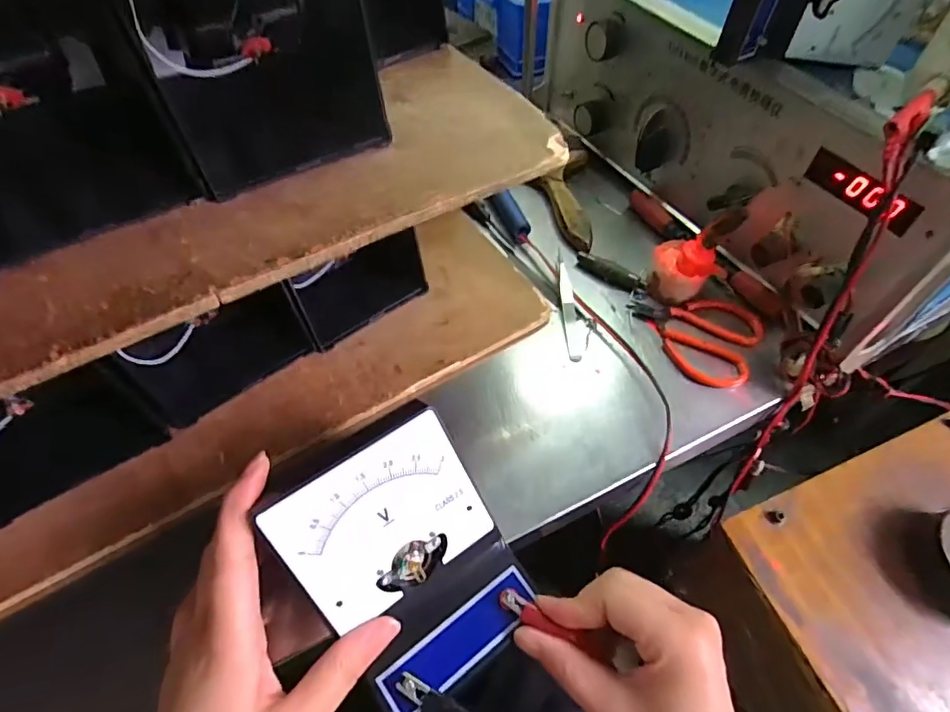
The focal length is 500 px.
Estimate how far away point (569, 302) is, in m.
0.407
